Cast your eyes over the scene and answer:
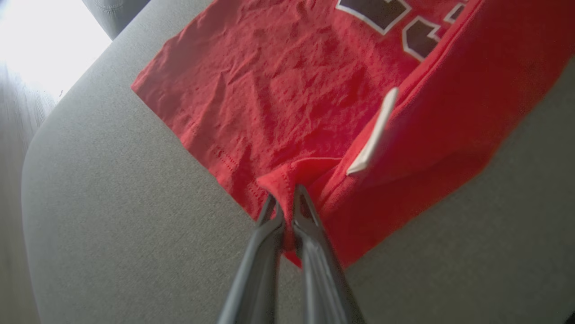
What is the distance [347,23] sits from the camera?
5.72 inches

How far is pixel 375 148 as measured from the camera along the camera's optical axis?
0.10 meters

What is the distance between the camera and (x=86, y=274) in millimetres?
170

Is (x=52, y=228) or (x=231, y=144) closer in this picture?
(x=231, y=144)

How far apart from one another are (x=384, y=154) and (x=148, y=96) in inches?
7.20

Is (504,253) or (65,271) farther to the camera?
(65,271)

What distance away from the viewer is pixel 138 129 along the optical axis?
0.622ft

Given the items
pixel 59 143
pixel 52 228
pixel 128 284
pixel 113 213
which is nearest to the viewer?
pixel 128 284

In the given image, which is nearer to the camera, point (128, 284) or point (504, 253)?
point (504, 253)

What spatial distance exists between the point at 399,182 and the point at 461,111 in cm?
5.0

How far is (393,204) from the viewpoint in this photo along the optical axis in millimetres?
118

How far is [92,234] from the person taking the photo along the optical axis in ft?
0.58

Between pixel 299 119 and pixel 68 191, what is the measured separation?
236 mm

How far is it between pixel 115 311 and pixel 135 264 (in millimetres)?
38

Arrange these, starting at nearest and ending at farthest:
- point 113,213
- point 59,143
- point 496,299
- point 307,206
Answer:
1. point 307,206
2. point 496,299
3. point 113,213
4. point 59,143

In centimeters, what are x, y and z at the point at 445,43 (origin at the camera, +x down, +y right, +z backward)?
(-5.4, 7.7, -10.2)

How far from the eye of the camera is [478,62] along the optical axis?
0.11m

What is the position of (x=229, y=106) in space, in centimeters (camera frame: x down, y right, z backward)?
(-3.5, -4.1, -15.9)

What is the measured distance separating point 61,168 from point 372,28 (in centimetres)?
31.8

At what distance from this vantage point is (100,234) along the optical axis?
17.4 centimetres

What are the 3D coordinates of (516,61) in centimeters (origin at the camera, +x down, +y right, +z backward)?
(-5.1, 12.7, -11.3)

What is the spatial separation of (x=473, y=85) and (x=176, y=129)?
193mm

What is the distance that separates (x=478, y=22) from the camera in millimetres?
103
